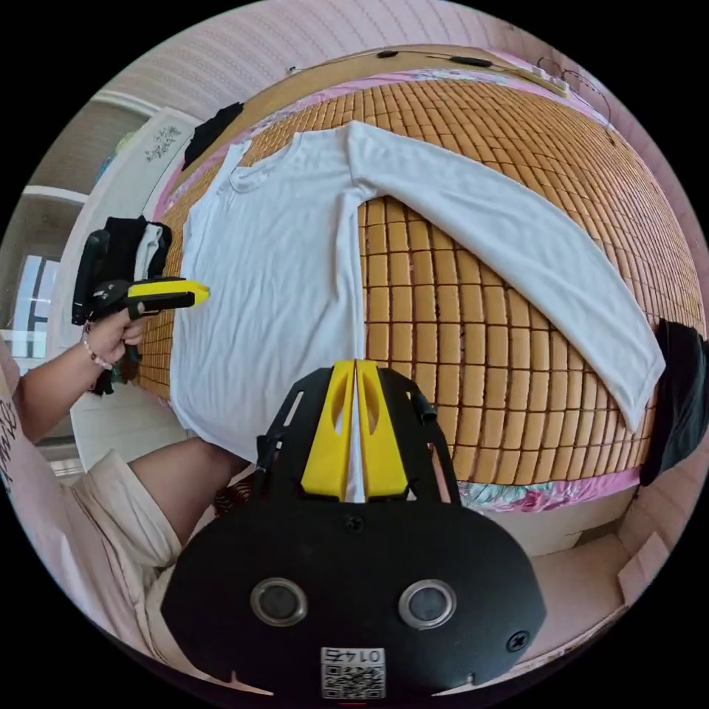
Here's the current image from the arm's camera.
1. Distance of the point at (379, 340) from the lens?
about 263 mm
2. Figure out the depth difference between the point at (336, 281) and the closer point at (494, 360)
about 69 mm
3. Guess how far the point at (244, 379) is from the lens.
about 343 mm
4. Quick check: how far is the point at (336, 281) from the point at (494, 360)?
about 230 mm
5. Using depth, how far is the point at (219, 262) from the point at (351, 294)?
about 365 mm
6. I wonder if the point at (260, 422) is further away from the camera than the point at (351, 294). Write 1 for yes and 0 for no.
1
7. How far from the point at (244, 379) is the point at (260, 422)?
about 82 mm
